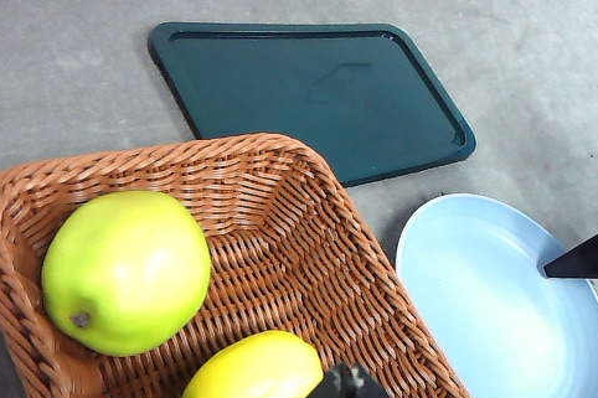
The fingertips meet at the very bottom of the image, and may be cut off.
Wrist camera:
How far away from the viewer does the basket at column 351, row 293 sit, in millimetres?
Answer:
343 mm
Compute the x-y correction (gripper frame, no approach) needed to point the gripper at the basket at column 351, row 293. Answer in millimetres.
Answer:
right by 2 mm; down by 63 mm
